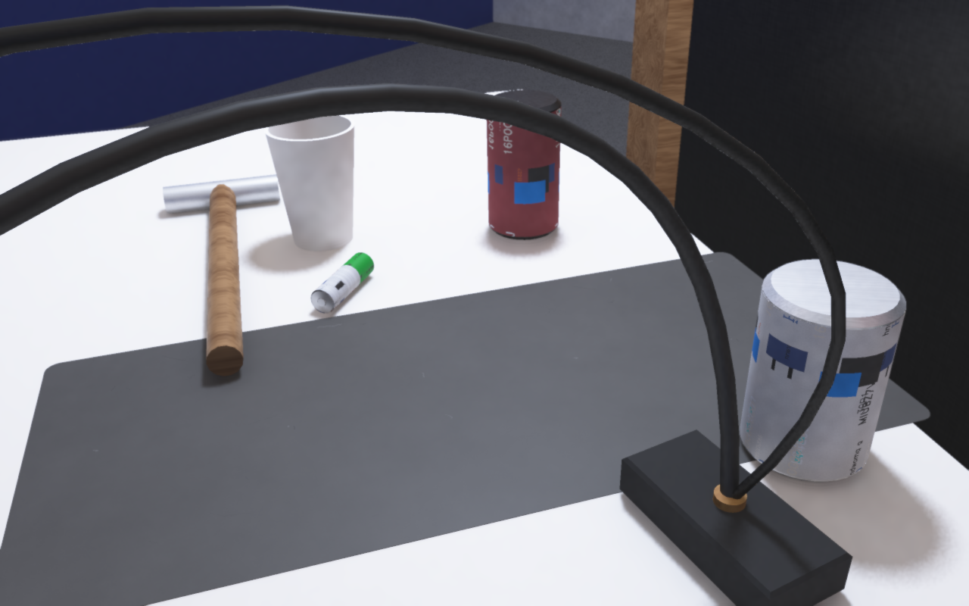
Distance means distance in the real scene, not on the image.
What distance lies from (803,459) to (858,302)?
0.312 ft

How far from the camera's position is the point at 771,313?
1.527 feet

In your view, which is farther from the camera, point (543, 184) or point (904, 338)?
point (904, 338)

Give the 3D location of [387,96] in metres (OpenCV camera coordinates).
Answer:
(-0.034, -0.073, 0.303)

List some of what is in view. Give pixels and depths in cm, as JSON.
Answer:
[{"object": "cup", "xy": [316, 179], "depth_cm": 73.3}, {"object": "can", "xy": [523, 173], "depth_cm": 75.0}]

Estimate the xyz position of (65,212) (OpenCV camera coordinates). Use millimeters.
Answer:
(-421, -91, 865)

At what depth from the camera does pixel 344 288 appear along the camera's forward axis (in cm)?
68.3

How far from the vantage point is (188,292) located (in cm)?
71.2

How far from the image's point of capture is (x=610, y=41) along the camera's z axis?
4294 millimetres

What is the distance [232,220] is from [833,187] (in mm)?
669

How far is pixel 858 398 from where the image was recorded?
1.516 ft

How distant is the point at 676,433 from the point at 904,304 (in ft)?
0.50

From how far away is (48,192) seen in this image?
0.807 feet

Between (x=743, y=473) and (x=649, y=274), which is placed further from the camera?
(x=649, y=274)

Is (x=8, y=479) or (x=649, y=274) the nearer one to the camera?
(x=8, y=479)

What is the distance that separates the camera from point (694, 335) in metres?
0.64

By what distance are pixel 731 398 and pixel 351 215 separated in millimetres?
441

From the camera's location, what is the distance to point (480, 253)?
76.4cm
